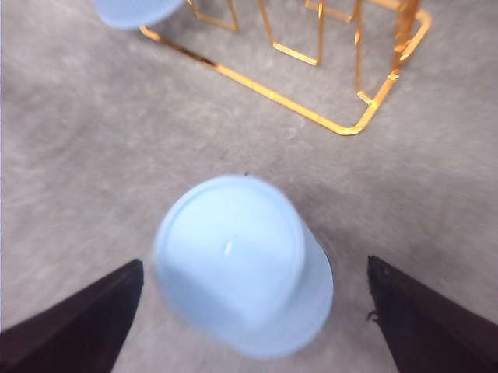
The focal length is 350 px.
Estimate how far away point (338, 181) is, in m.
0.243
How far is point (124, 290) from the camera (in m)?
0.108
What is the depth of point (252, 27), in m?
0.309
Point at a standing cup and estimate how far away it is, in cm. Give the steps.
Location: (237, 260)
Edge pixels: (179, 315), (306, 226)
Size in the image = sqrt((306 - 179)^2 + (315 - 226)^2) = 155 px
Physical size ≈ 5.5 cm
Distance from the camera = focal length * physical size / size in the image = 350 * 5.5 / 155 = 12.4 cm
